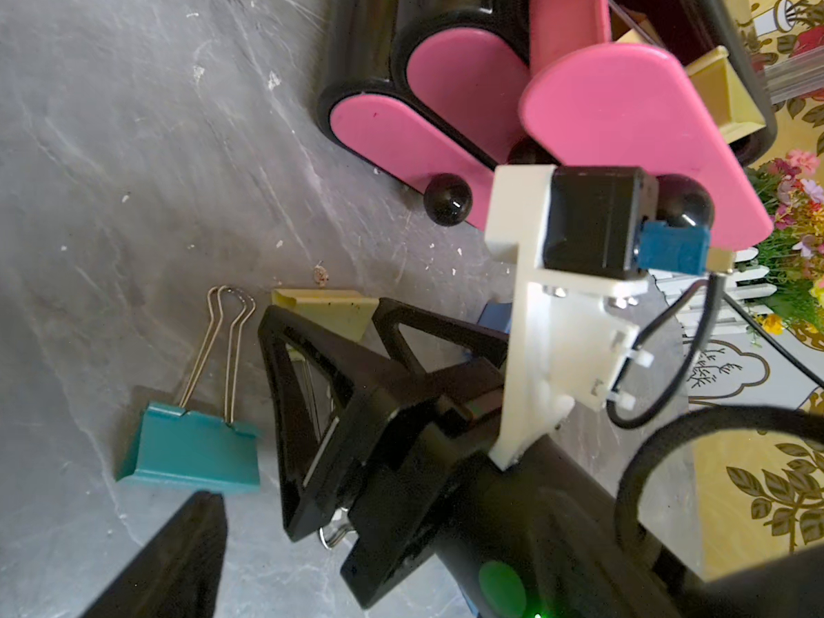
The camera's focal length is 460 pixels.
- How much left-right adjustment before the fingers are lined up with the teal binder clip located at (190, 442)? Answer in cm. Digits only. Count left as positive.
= +7.1
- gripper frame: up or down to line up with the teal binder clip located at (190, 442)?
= down
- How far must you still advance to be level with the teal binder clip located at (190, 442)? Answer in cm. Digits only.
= 6.9
